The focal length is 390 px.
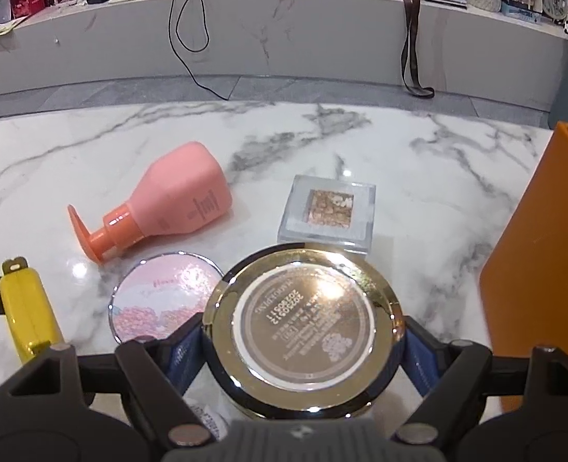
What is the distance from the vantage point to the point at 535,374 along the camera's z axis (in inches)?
2.72

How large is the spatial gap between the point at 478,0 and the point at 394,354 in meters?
1.327

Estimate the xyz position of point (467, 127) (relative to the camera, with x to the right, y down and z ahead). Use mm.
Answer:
(173, -98, 332)

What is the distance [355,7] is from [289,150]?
956 mm

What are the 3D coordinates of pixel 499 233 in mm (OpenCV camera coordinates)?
(152, 2, 246)

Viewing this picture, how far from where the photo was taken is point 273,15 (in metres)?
1.082

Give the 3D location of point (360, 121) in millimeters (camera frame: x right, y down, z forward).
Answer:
(69, -99, 339)

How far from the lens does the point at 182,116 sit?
354 mm

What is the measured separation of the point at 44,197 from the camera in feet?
0.946

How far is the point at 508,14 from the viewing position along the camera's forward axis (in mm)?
982

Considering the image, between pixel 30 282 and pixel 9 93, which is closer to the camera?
pixel 30 282

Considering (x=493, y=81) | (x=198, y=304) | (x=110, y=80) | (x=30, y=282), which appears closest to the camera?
(x=30, y=282)

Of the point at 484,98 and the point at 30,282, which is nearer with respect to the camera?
the point at 30,282

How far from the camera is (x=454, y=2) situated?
3.253 ft

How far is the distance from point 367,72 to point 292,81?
0.810ft

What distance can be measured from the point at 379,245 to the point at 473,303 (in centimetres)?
7.1

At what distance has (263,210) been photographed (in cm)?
26.8

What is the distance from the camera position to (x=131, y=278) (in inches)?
8.48

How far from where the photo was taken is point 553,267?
137mm

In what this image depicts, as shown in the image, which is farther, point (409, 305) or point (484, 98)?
point (484, 98)

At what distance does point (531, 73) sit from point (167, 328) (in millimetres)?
1350

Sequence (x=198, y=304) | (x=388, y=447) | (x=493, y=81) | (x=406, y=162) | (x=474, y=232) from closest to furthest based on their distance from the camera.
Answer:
1. (x=388, y=447)
2. (x=198, y=304)
3. (x=474, y=232)
4. (x=406, y=162)
5. (x=493, y=81)

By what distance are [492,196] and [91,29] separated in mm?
1433
